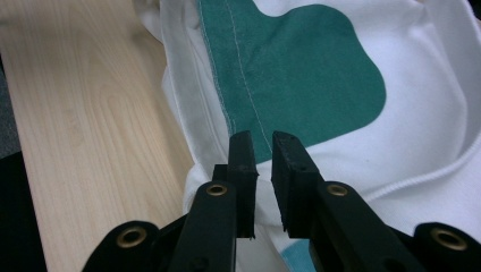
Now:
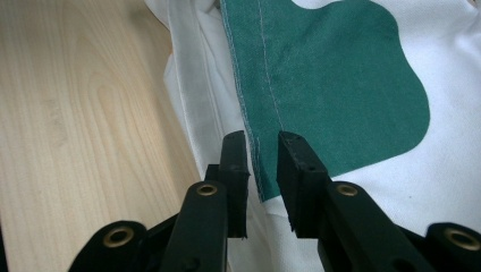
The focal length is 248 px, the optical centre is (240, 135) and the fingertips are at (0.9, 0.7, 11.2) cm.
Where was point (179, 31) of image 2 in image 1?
[172, 45]
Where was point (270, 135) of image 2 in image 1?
[245, 118]
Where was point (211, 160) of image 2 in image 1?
[202, 147]
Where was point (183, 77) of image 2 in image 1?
[176, 81]
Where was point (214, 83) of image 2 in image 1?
[204, 85]
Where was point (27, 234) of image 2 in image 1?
[56, 215]
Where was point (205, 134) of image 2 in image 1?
[197, 126]
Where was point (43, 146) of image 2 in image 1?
[65, 146]
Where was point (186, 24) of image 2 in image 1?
[178, 39]
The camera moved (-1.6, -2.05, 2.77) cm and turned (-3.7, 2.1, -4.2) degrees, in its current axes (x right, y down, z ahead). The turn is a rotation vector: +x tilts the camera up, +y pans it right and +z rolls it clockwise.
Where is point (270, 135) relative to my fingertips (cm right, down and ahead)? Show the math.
Same point in image 1: (245, 118)
Lens distortion: small
Corrected for the turn = (245, 118) rotated by (3.7, -2.1, 4.2) degrees = (238, 102)
Parallax in y = 102 - 135 = -33 px
Pixels from centre = 102 - 135 = -33 px
Depth = (focal length * move down - pixels from centre * move ahead) / parallax = (248 * (-2.05) - (-33) * 2.77) / (-33) = (-508.4 - (-91.41)) / (-33) = -416.99 / (-33) = 12.6 cm
Right of the camera = (x - centre x) * depth / focal length = (270 - 240) * 12.6 / 248 = 1.5 cm
Down from the camera = (y - centre y) * depth / focal length = (135 - 135) * 12.6 / 248 = 0.0 cm
Offset = (right, down, depth) - fingertips = (1.5, 0.0, 12.6) - (0.9, 0.7, 11.2) = (0.6, -0.7, 1.4) cm
Would closing now pinch that exact spot? maybe
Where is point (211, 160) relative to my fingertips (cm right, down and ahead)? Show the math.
Same point in image 1: (202, 147)
Lens distortion: small
Corrected for the turn = (202, 147) rotated by (3.7, -2.1, 4.2) degrees = (192, 128)
Parallax in y = 128 - 160 = -32 px
Pixels from centre = 128 - 135 = -7 px
Depth = (focal length * move down - pixels from centre * move ahead) / parallax = (248 * (-2.05) - (-7) * 2.77) / (-32) = (-508.4 - (-19.39)) / (-32) = -489.01 / (-32) = 15.3 cm
Right of the camera = (x - centre x) * depth / focal length = (211 - 240) * 15.3 / 248 = -1.8 cm
Down from the camera = (y - centre y) * depth / focal length = (160 - 135) * 15.3 / 248 = 1.5 cm
Offset = (right, down, depth) - fingertips = (-1.8, 1.5, 15.3) - (0.9, 0.7, 11.2) = (-2.7, 0.8, 4.1) cm
Would closing now pinch that exact spot? no
